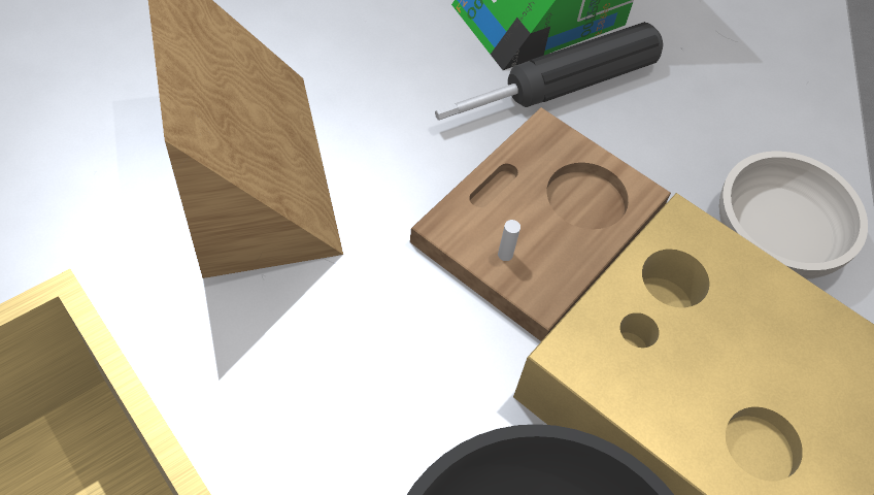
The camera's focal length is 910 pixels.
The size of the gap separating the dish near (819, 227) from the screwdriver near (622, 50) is 7.1cm.
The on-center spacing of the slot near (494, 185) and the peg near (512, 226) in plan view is 3.5cm.
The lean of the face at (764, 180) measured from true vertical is 34°.
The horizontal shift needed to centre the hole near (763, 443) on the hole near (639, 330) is 5.6cm.
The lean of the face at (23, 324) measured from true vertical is 0°.
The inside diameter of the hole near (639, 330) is 1.4cm.
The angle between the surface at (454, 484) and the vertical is 20°.
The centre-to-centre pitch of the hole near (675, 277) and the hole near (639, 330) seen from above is 2.8cm.
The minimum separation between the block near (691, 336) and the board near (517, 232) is 0.5cm.
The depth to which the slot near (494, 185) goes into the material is 0.5cm.
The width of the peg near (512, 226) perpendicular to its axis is 0.6cm.
